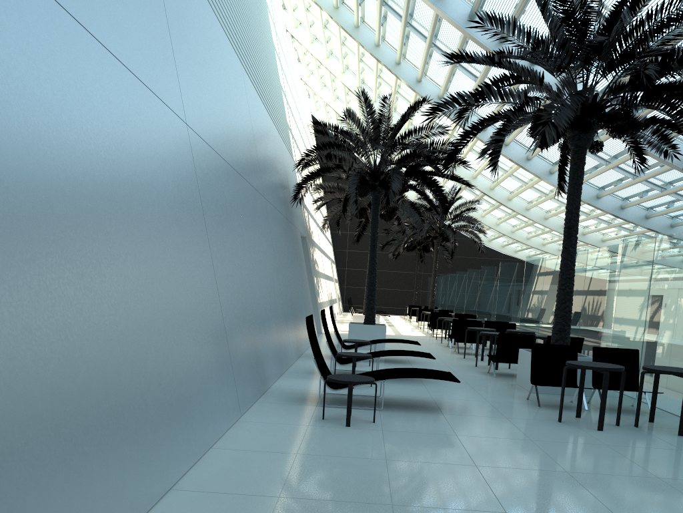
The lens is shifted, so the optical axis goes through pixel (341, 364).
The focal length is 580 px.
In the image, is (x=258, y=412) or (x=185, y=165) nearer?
(x=185, y=165)

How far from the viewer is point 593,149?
1012cm

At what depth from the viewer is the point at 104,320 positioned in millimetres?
3619

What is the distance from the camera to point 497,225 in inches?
1297

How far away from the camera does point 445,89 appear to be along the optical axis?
19700 mm

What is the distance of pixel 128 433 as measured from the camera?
3.71m

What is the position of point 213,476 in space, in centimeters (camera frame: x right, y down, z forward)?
(-102, 88, 460)

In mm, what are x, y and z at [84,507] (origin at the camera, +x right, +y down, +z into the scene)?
(-1348, 749, 3048)

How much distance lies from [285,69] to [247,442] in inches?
793

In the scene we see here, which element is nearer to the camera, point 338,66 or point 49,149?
point 49,149

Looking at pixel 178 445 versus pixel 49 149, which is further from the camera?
pixel 178 445

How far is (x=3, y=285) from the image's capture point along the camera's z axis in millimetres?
2660

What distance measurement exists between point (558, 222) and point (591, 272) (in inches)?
652

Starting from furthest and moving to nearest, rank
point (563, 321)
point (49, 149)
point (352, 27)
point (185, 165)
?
point (352, 27) → point (563, 321) → point (185, 165) → point (49, 149)

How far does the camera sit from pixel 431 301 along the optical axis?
2880cm

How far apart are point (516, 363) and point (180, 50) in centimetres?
798

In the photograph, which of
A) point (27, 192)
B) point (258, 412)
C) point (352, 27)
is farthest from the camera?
point (352, 27)

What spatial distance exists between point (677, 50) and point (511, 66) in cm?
248

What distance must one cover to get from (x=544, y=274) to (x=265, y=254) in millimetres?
8028

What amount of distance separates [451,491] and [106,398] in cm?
265

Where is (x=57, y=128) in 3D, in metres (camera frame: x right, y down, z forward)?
(-1.66, -1.38, 3.41)

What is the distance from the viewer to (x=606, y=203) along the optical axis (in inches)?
823

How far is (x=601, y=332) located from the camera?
11173mm
